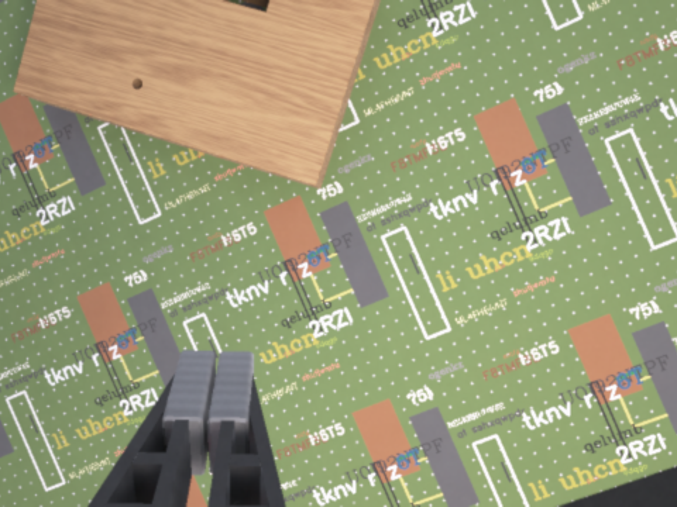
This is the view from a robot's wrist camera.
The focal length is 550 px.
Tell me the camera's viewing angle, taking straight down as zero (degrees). 4 degrees
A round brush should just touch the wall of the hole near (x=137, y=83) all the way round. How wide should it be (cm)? 0.7 cm
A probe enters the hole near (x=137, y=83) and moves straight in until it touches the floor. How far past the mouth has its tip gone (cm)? 1.1 cm
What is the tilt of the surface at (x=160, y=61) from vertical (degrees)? 90 degrees
